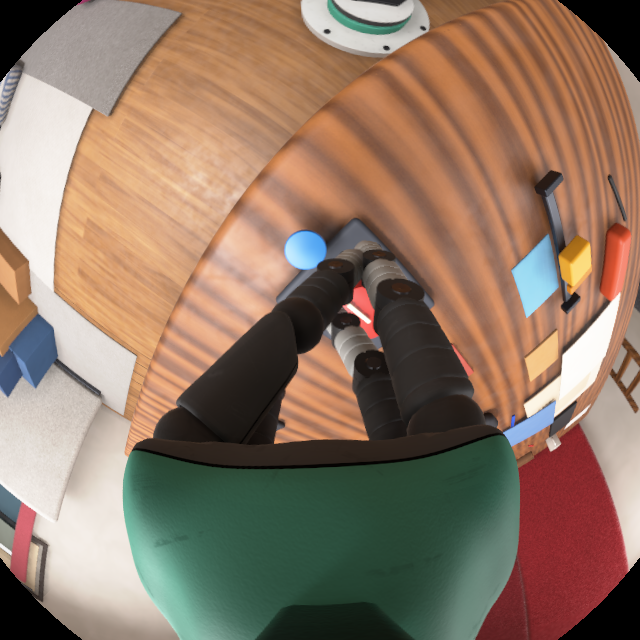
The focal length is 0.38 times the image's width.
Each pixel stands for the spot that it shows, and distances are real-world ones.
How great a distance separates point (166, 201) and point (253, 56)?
68.5 centimetres

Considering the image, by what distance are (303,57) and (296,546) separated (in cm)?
106.7

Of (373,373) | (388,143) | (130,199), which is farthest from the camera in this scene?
(130,199)

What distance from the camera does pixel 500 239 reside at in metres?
0.202

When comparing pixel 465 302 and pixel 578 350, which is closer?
pixel 465 302

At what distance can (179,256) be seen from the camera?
3.070 feet

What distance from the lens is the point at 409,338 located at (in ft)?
0.200

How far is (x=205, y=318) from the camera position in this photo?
0.251 metres

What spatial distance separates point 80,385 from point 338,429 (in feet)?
8.532

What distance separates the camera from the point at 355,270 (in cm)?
10.4

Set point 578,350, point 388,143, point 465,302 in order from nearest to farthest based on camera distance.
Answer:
1. point 388,143
2. point 465,302
3. point 578,350

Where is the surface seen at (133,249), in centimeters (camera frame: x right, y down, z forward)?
(-90.3, -34.1, 88.2)

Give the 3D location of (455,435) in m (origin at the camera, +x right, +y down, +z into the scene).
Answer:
(0.024, 0.020, 0.034)

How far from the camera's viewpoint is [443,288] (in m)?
0.240

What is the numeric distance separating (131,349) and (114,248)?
0.734 m

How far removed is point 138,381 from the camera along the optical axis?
147.6cm

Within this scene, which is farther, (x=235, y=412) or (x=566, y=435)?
(x=566, y=435)

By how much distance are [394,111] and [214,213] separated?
0.895 m

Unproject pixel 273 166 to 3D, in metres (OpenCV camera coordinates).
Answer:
(-0.038, -0.125, 0.165)

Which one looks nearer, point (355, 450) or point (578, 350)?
point (355, 450)

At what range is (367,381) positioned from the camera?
0.096 m

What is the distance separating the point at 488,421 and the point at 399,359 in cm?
55.2

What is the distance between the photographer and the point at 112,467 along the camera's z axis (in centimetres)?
144.4
